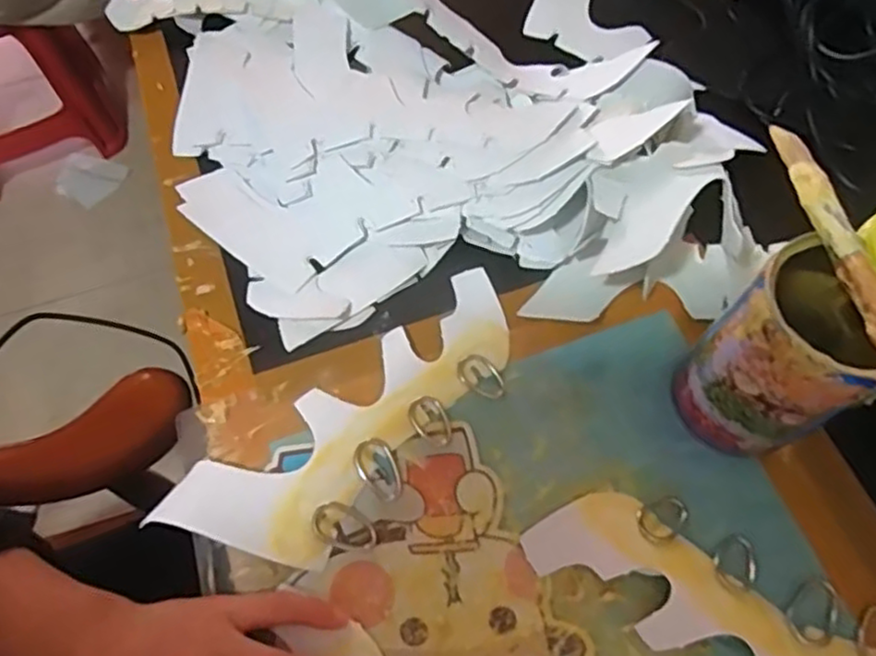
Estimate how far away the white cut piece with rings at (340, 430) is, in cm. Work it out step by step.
Endpoints: (150, 520), (487, 276)
True size ~ 22.8 cm
Apparent size = sqrt((487 - 150)**2 + (520 - 276)**2) = 416 px
Focal length ~ 680 px
Depth = focal length * true size / apparent size = 680 * 22.8 / 416 = 37.3 cm
